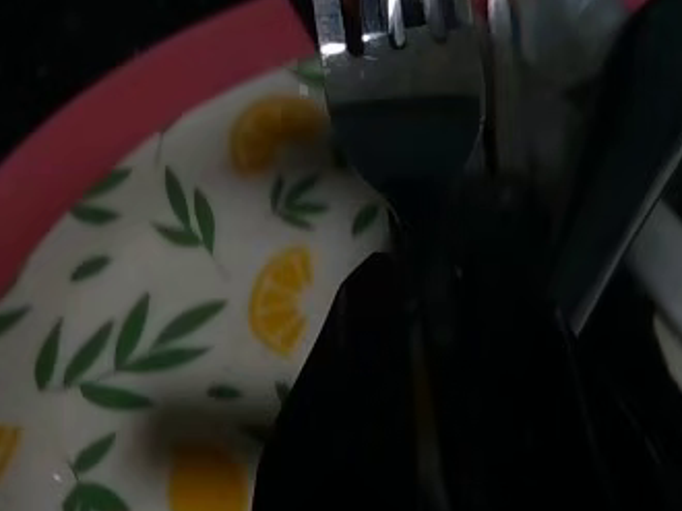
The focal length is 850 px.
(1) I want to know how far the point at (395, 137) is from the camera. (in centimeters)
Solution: about 12.6 cm
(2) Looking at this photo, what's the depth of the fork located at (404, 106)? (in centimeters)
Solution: about 12.7 cm
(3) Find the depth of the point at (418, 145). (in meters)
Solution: about 0.124 m
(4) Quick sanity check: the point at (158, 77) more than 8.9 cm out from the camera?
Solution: yes
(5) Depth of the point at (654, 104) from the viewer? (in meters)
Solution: about 0.141 m
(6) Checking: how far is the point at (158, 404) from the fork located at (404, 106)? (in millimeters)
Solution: about 72 mm
